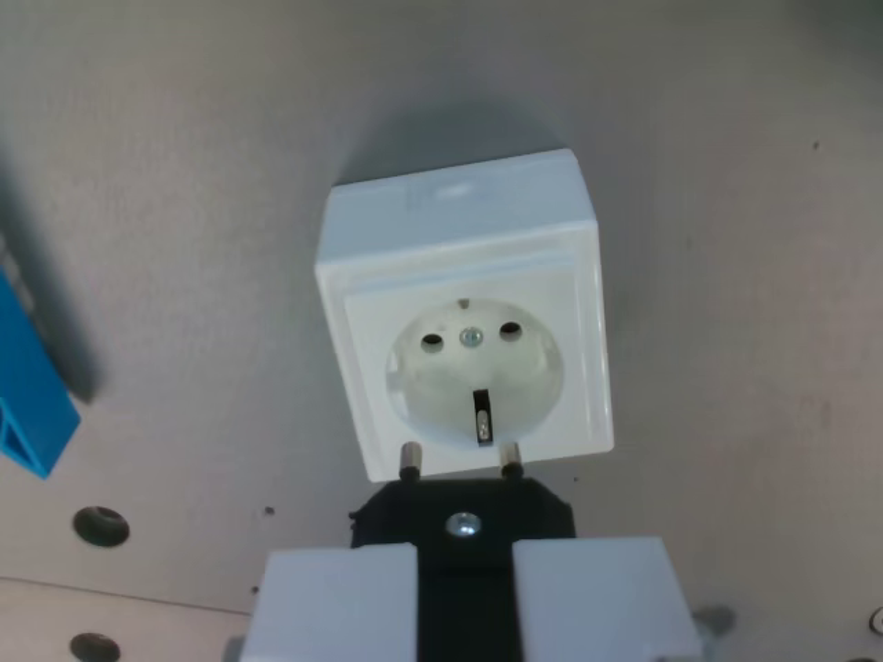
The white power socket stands 2 inches high.
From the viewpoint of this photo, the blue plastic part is 9 inches away.
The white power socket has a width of 2 inches.
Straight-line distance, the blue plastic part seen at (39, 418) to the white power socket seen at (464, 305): 5 inches.
